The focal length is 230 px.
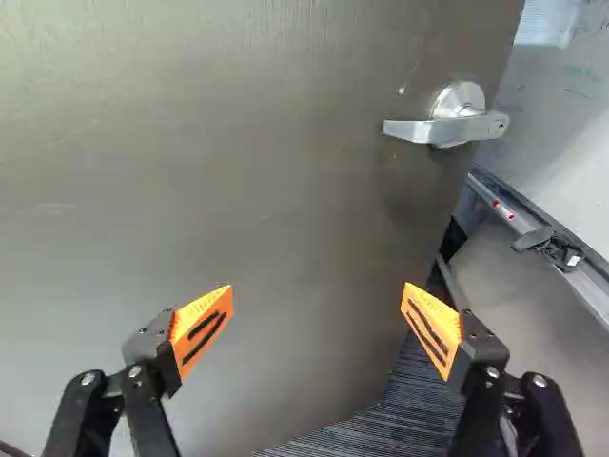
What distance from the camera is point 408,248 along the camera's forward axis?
16.63 inches

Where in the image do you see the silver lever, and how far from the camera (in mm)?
[419, 129], 254 mm

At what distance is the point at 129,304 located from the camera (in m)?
0.309

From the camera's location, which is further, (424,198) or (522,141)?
(522,141)

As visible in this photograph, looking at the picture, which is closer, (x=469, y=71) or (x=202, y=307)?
(x=202, y=307)

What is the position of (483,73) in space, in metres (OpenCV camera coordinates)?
(0.221, -0.213, 0.286)

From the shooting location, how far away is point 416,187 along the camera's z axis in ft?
1.153

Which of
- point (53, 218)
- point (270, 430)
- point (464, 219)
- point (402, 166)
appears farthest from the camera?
point (464, 219)

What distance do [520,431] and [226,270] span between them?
0.320m

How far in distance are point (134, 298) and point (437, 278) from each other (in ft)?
5.039

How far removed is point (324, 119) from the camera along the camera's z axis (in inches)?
10.18

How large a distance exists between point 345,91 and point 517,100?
99.0cm

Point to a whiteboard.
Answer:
(572, 120)

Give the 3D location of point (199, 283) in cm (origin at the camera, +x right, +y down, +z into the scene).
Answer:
(-16.4, 6.4, 32.6)

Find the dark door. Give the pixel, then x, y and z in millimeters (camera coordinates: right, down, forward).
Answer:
(239,191), at (-89, -56, 273)

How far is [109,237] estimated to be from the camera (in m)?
0.256

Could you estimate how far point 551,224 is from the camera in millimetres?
651

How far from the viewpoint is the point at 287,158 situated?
26.9 cm

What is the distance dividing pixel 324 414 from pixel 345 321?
1.578 feet

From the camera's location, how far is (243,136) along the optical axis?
0.242 metres
